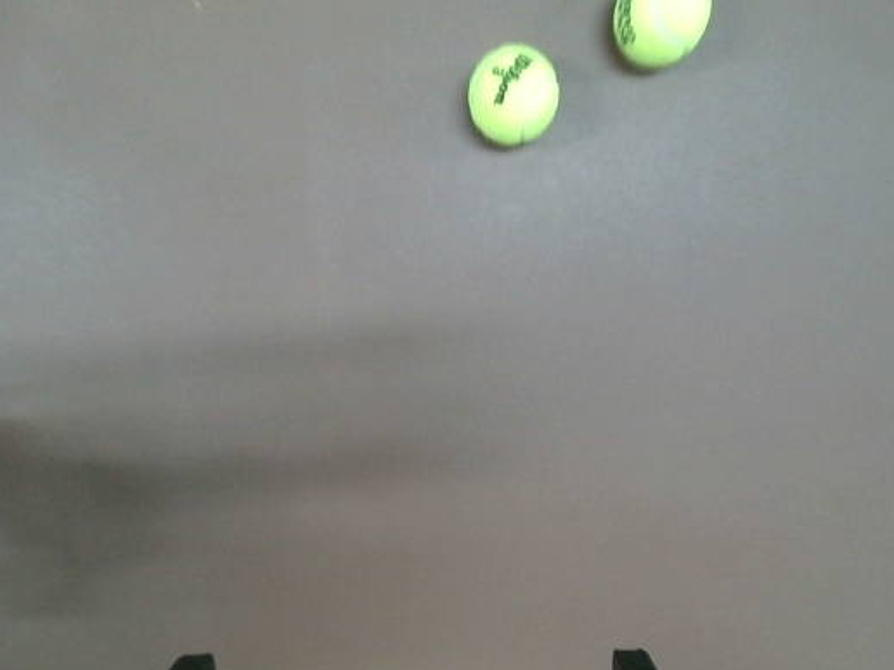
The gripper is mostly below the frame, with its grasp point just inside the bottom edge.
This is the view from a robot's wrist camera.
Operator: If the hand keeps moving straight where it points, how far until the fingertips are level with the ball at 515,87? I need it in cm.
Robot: 34.7 cm
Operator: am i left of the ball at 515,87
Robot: Yes
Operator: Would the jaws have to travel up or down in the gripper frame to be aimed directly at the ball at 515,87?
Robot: Up
